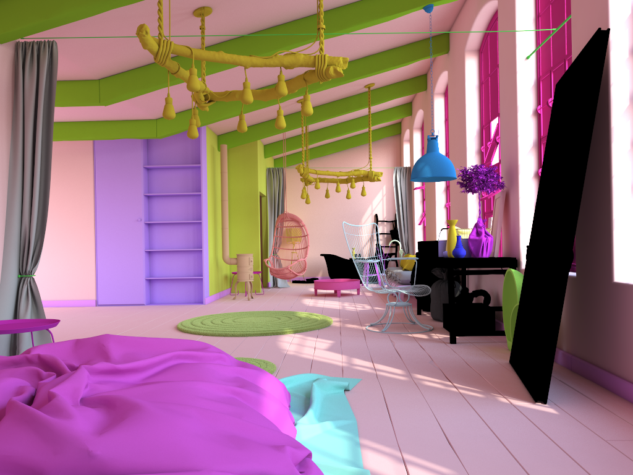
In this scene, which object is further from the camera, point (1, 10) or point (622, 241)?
point (1, 10)

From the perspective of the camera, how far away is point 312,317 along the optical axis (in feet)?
22.7

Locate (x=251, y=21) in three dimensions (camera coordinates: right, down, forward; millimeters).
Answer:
(-706, -2432, 5995)

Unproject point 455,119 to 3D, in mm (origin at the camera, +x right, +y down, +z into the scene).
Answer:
(2006, -1795, 7889)

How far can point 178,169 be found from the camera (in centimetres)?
941

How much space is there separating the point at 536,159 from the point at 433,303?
2.27 metres

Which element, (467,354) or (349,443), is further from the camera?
(467,354)

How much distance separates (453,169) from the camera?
6147 mm

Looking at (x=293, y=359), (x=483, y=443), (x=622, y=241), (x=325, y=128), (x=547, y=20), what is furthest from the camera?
(x=325, y=128)

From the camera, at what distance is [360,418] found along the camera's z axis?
3.06 m

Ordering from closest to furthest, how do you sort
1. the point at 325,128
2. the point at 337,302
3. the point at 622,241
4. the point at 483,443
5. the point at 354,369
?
the point at 483,443 → the point at 622,241 → the point at 354,369 → the point at 337,302 → the point at 325,128

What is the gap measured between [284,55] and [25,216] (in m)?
2.54

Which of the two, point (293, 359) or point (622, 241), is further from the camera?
point (293, 359)

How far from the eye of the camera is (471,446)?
8.54ft

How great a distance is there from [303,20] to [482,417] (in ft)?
16.0

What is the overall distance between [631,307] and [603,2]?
197 cm

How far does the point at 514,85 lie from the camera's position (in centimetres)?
533

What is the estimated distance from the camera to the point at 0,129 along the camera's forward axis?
4489mm

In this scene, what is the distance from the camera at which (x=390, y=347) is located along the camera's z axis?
5102mm

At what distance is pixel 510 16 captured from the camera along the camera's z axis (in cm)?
538

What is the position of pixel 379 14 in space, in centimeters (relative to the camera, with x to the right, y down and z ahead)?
(71, -261, 624)

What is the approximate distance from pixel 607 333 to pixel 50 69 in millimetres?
4831

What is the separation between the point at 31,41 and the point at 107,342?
318 centimetres
